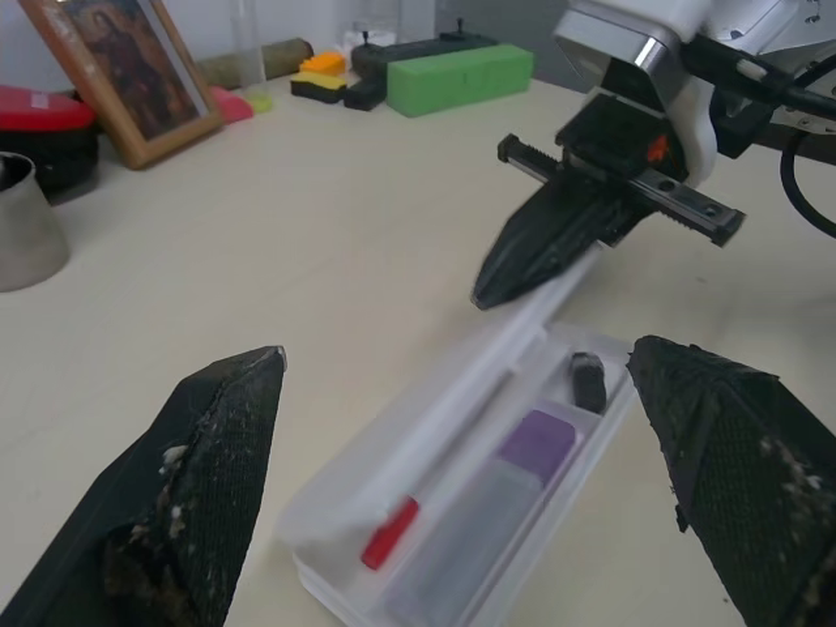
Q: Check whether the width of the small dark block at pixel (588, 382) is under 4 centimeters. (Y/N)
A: Y.
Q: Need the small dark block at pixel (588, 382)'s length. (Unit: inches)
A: 1.2
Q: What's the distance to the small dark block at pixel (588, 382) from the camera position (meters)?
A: 0.273
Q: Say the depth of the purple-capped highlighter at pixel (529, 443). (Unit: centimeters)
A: 25.9
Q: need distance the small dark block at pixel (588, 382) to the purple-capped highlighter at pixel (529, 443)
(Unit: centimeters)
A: 4.7
